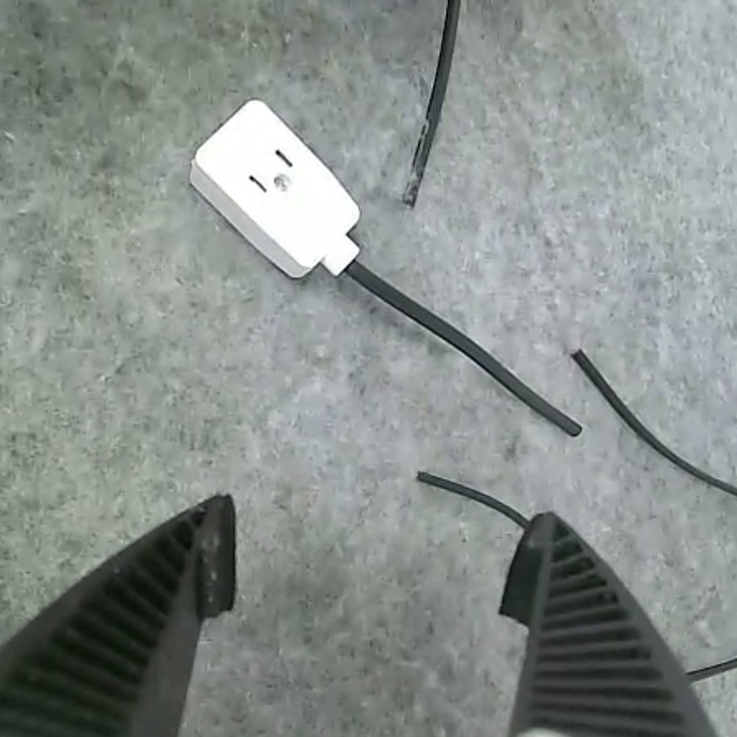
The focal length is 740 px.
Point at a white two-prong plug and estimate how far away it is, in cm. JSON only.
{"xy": [255, 169], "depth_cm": 22.7}
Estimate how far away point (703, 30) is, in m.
0.35
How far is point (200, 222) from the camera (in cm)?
24.1
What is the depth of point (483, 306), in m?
0.29
